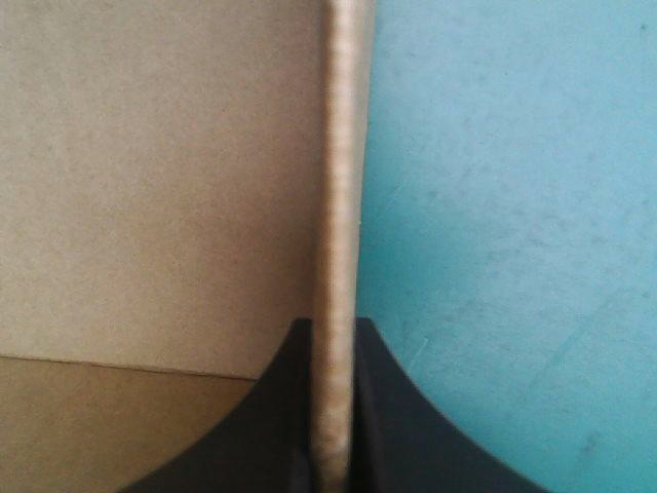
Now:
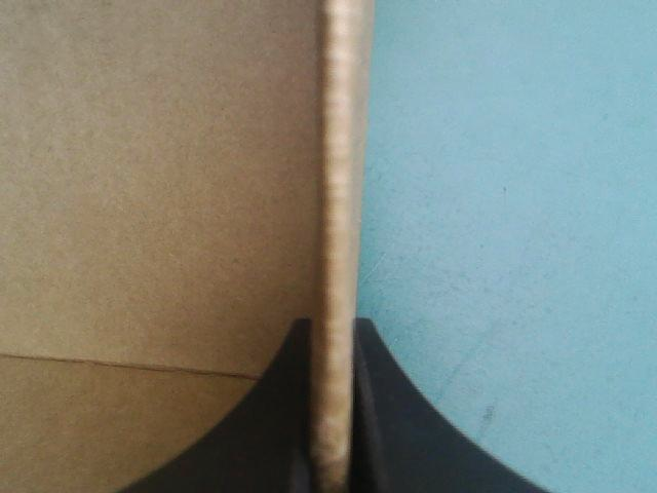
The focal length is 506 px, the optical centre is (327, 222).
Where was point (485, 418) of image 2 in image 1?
[584, 452]
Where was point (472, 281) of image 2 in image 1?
[568, 227]
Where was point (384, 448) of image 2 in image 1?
on the gripper
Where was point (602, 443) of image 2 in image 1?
out of view
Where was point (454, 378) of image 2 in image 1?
[532, 395]
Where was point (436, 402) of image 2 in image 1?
[501, 433]
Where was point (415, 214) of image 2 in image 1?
[455, 104]
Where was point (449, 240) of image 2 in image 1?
[523, 152]
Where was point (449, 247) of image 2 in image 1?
[523, 164]
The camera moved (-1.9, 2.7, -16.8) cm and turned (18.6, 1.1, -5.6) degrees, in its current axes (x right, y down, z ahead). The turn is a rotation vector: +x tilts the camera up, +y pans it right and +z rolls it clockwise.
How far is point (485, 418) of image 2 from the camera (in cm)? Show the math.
In image 1: (584, 452)
Lens distortion: small
With the camera's turn undone = (584, 452) rotated by (-18.6, -1.1, 5.6) degrees = (597, 723)
Shift in y = 723 - 418 = 305 px
Pixels from centre = 723 - 222 = 501 px
Depth = (focal length * move down - pixels from centre * move ahead) / shift = (506 * 2.7 - 501 * (-16.8)) / 305 = (1366.2 - (-8416.8)) / 305 = 9783 / 305 = 32.1 cm
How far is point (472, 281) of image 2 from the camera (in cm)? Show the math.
In image 1: (568, 227)
Lens distortion: small
With the camera's turn undone = (568, 227) rotated by (-18.6, -1.1, 5.6) degrees = (562, 422)
Shift in y = 422 - 281 = 141 px
Pixels from centre = 422 - 222 = 200 px
Depth = (focal length * move down - pixels from centre * move ahead) / shift = (506 * 2.7 - 200 * (-16.8)) / 141 = (1366.2 - (-3360)) / 141 = 4726.2 / 141 = 33.5 cm
